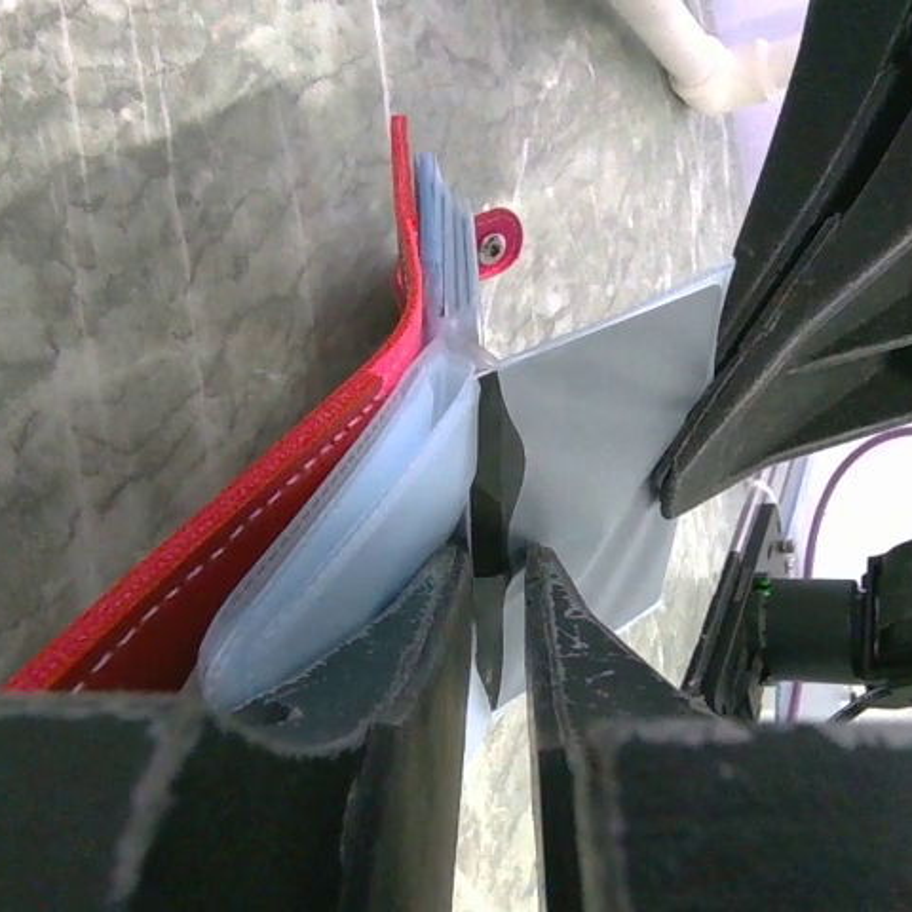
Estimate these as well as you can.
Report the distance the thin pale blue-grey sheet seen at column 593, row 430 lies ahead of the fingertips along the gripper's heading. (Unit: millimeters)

18 millimeters.

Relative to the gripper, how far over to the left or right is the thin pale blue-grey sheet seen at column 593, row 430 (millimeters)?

Right: 16 millimeters.

